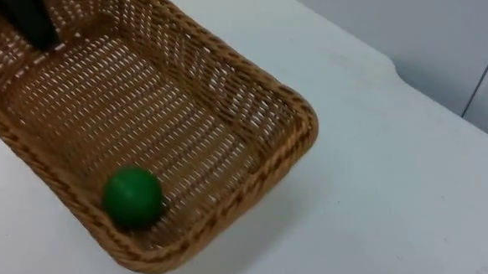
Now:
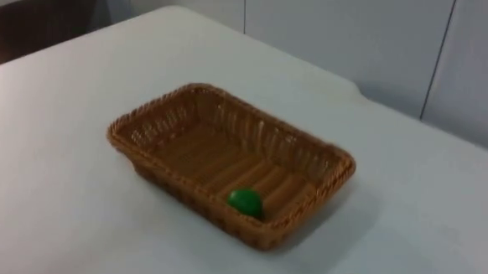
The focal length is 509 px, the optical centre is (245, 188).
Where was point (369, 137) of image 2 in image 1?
[403, 135]
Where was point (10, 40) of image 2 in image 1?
out of view
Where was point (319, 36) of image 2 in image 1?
[357, 0]
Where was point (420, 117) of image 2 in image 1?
[462, 113]
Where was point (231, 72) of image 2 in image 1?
[250, 32]
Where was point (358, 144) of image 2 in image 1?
[390, 144]
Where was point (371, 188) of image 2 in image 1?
[400, 205]
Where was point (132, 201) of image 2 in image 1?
hidden
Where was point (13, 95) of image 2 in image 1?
out of view
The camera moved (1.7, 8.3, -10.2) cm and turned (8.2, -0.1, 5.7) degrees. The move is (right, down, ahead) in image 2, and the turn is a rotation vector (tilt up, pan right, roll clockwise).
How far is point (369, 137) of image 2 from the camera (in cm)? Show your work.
In image 1: (403, 135)
Lens distortion: small
Corrected for the turn = (403, 135) rotated by (-8.2, 0.1, -5.7) degrees = (401, 193)
Shift in y = 193 − 137 = 56 px
Pixels from centre = 193 − 188 = 5 px
Depth = (focal length × move down − pixels from centre × move ahead) / shift = (509 × 8.3 − 5 × (-10.2)) / 56 = (4224.7 − (-51)) / 56 = 4275.7 / 56 = 76.4 cm
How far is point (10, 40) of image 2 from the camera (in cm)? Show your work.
In image 1: out of view, so can't triangulate
Depth ≈ 147.1 cm
